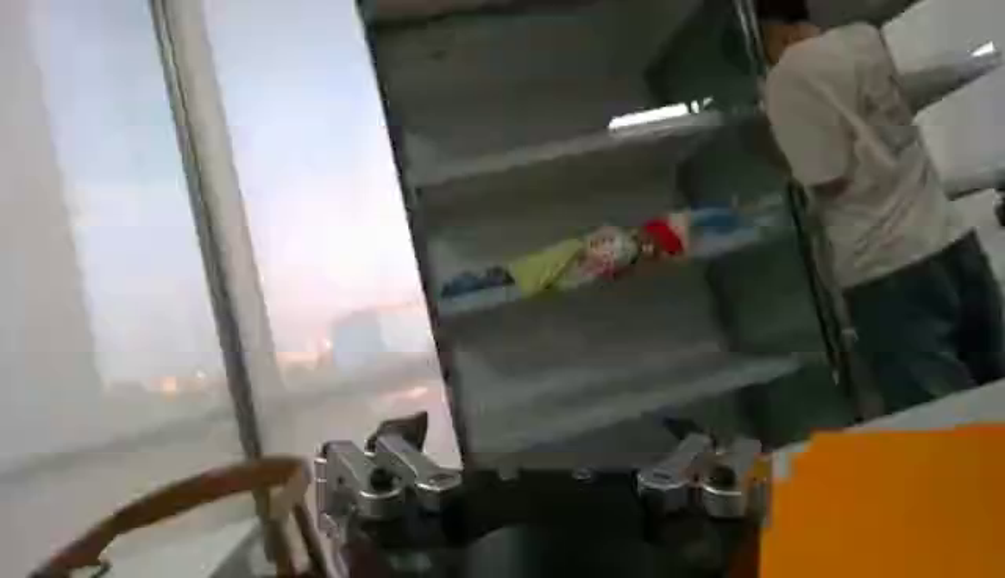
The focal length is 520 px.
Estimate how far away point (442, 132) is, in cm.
169.9
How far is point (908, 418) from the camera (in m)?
0.623
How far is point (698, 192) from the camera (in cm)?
170.7
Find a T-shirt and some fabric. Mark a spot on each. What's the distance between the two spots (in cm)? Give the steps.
T-shirt: pixel (839, 109), depth ≈ 119.3 cm
Fabric: pixel (927, 313), depth ≈ 119.3 cm
Gap in the image plane ≈ 51.6 cm
Depth gap = 119.3 − 119.3 = 0.0 cm
Straight-line distance = √(gap in the image plane² + depth gap²) = √(51.6² + 0.0²) = 51.6 cm
